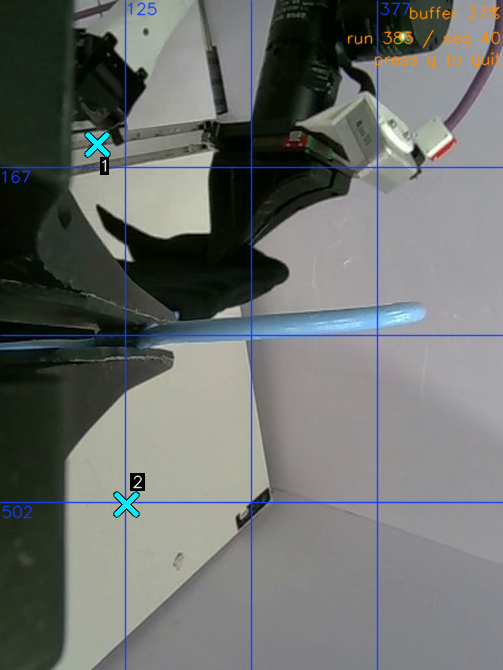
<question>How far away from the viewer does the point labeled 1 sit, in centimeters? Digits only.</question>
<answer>71.6</answer>
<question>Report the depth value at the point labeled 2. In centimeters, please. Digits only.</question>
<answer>79.7</answer>
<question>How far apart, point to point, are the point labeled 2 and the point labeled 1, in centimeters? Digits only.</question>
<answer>52.7</answer>
